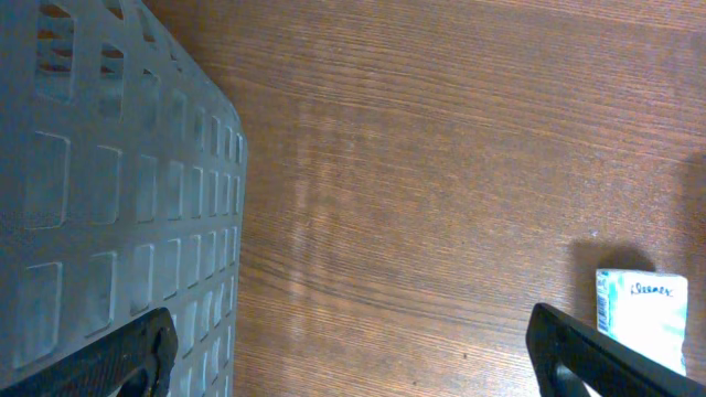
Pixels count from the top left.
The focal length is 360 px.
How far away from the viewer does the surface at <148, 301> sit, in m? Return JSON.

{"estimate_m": 0.157}

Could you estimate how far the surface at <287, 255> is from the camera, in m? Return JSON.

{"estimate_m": 0.311}

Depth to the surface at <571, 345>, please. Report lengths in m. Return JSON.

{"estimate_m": 0.076}

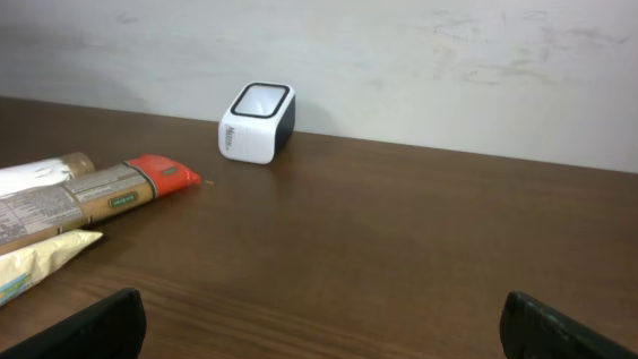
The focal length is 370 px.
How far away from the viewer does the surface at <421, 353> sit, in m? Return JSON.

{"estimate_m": 0.277}

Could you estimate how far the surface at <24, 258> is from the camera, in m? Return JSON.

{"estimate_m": 0.314}

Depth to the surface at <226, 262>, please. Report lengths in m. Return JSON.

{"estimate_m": 0.363}

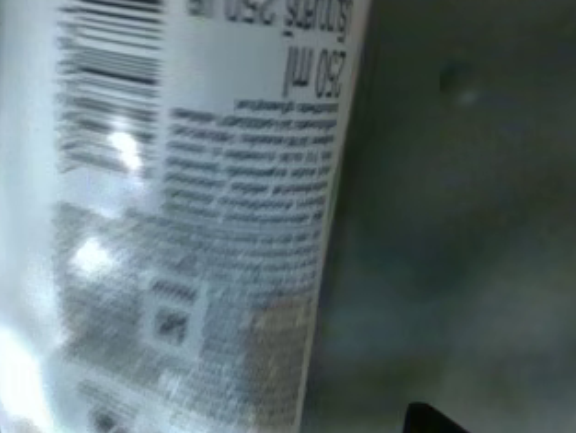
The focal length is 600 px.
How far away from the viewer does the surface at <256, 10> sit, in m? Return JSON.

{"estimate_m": 0.080}

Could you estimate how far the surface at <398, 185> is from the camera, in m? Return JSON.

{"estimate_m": 0.112}

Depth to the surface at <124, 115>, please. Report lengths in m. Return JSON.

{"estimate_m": 0.083}

